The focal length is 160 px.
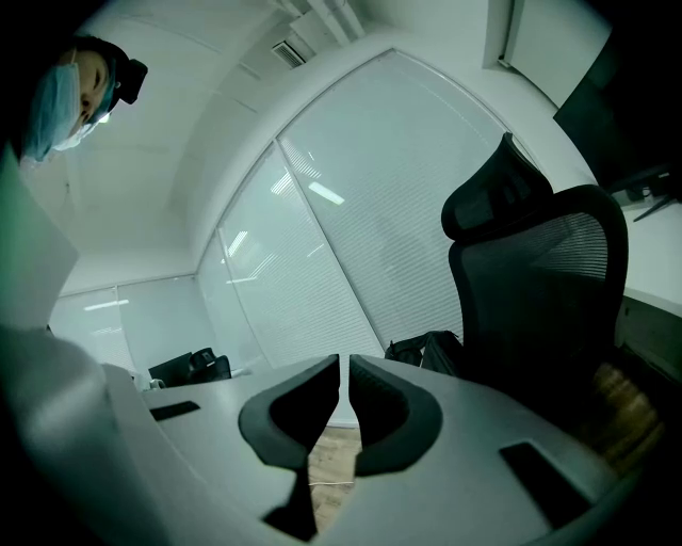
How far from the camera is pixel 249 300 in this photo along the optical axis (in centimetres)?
140.1

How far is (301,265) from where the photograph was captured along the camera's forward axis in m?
1.080

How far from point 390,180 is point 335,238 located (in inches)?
17.76

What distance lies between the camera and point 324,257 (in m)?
0.995

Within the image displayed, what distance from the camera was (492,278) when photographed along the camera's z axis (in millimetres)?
372

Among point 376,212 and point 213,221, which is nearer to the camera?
point 376,212

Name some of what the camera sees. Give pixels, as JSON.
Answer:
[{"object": "bag", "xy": [425, 350]}]

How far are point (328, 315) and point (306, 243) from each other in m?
0.495

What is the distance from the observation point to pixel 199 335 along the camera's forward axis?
6.006 ft

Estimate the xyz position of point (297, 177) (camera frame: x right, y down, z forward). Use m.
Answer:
(-0.321, -0.684, 1.023)

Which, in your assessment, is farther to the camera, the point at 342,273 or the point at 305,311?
the point at 305,311

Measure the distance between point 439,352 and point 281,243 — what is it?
3.735 feet

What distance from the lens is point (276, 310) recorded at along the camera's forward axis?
4.069 ft

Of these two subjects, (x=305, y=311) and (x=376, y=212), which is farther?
(x=305, y=311)

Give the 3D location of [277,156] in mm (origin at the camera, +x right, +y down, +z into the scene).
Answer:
(-539, -970, 1100)

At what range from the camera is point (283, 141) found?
41.59 inches

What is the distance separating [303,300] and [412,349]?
2.529ft

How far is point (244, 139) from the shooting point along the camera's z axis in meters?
1.261
